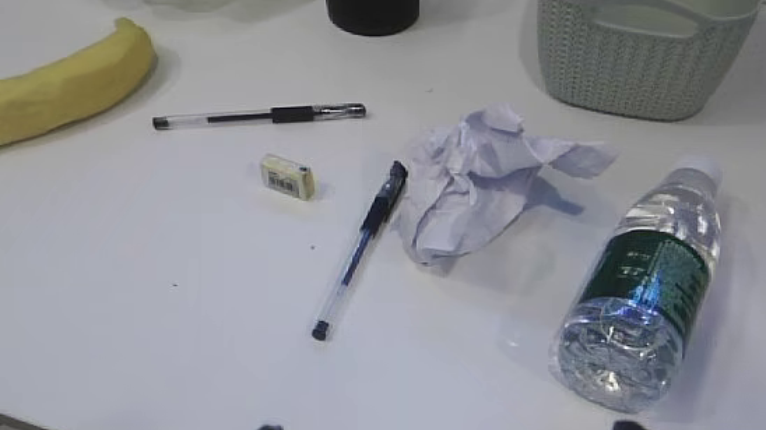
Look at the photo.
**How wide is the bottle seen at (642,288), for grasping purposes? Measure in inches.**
2.3 inches

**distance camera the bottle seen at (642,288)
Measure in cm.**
34.3 centimetres

